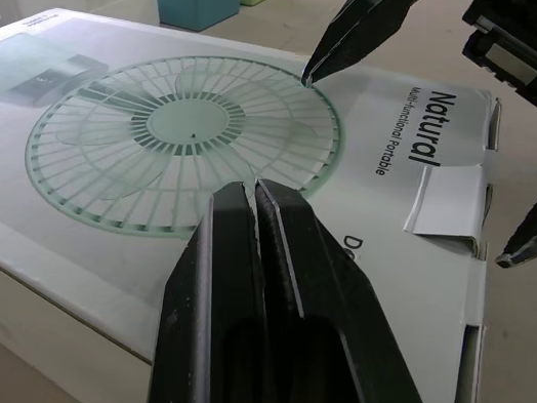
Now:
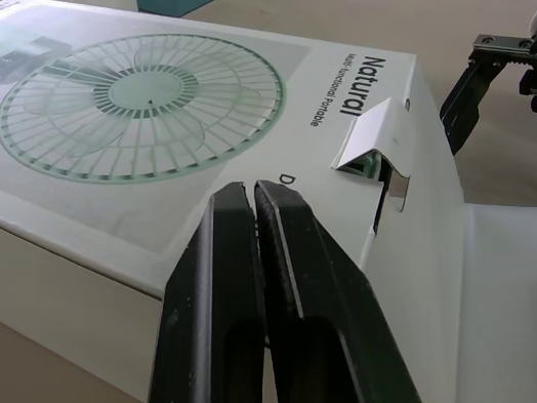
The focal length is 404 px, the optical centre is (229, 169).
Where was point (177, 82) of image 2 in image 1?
[222, 113]
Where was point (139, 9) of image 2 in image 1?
[161, 23]
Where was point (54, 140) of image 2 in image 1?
[89, 178]
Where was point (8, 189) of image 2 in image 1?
[40, 236]
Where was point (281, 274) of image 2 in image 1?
on the gripper
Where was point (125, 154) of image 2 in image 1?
[168, 197]
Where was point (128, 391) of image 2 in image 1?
out of view
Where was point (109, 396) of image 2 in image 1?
out of view
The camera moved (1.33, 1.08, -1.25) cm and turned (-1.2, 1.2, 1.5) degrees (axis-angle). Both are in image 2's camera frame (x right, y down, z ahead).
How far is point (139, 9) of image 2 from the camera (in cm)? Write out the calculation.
In image 1: (161, 23)
Lens distortion: small
With the camera's turn undone = (161, 23) rotated by (1.2, -1.2, -1.5) degrees = (148, 15)
Parallax in x = 148 - 139 = 9 px, too small to triangulate
Depth ~ 47.0 cm
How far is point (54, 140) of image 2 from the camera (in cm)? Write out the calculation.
In image 1: (89, 178)
Lens distortion: small
With the camera's turn undone = (89, 178) rotated by (1.2, -1.2, -1.5) degrees = (80, 173)
Parallax in y = 173 - 140 = 33 px
Pixels from centre = 173 - 169 = 4 px
Depth = (focal length * move down - pixels from centre * move ahead) / parallax = (404 * 1.08 - 4 * (-1.25)) / 33 = (436.32 - (-5)) / 33 = 441.32 / 33 = 13.4 cm
